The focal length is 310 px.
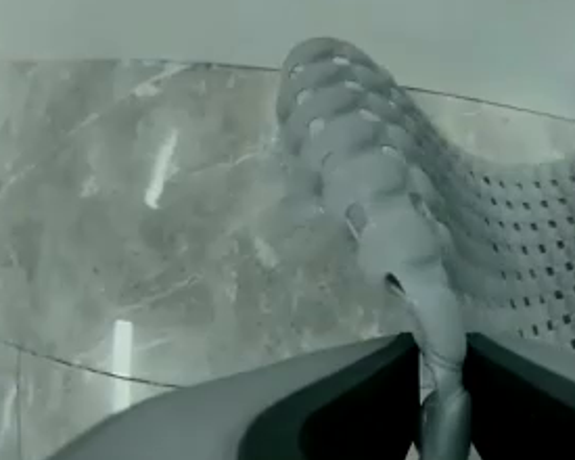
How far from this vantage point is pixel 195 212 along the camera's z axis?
1.213 ft

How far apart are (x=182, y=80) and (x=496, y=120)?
17.31 inches

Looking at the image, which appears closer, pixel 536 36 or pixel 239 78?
pixel 536 36

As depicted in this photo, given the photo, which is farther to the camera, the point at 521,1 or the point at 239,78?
the point at 239,78

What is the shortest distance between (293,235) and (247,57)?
247 millimetres

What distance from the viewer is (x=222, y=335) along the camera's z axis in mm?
331

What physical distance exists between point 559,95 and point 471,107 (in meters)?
0.148

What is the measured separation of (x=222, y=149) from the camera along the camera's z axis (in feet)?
1.274

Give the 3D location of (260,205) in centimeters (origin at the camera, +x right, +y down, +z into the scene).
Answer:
(-2.9, -2.5, 36.0)

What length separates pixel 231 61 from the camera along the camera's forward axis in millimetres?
420

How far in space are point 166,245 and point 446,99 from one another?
1.277 ft

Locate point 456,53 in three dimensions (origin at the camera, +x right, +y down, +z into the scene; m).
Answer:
(0.194, -0.223, 0.315)

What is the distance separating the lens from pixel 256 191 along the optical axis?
1.202 feet

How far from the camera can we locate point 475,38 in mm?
287

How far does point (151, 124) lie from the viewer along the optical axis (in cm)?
41.1

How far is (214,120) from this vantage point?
40.2 cm

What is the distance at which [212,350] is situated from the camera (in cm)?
32.9

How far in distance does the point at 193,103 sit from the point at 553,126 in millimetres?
521

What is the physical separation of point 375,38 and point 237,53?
0.603ft

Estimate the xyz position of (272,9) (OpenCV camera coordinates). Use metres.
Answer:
(-0.036, -0.247, 0.331)

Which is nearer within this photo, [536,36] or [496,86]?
[536,36]
